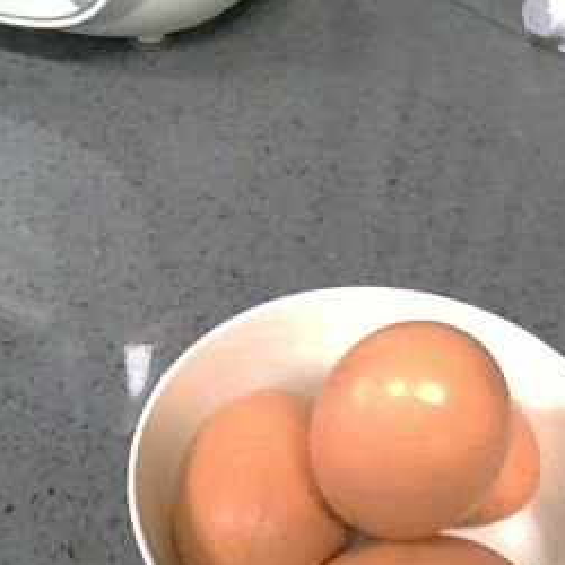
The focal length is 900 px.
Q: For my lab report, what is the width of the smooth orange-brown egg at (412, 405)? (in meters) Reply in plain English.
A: A gripper closing on the smooth orange-brown egg at (412, 405) needs an opening of about 0.041 m.
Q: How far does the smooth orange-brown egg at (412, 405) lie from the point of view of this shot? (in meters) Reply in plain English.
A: Seen from the camera, the smooth orange-brown egg at (412, 405) lies at a depth of 0.176 m.
